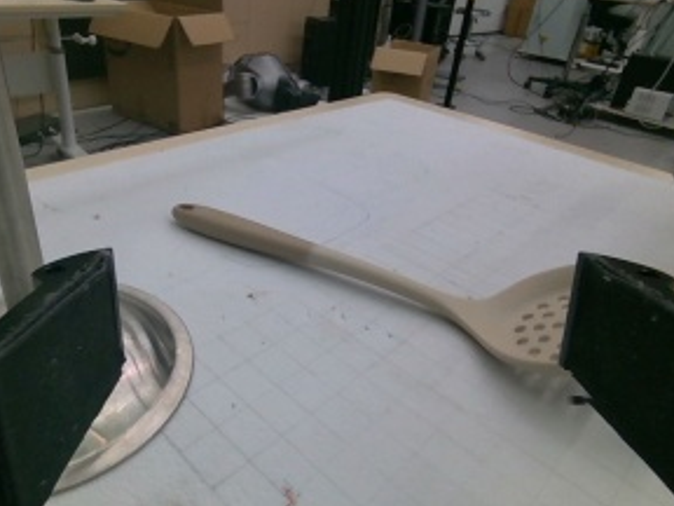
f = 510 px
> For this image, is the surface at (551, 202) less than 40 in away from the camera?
Yes
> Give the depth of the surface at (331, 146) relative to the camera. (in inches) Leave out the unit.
22.5
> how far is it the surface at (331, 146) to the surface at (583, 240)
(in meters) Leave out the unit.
0.271
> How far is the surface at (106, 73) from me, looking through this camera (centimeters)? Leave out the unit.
246.0
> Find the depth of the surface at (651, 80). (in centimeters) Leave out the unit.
342.1
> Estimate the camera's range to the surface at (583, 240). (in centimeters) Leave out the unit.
44.4
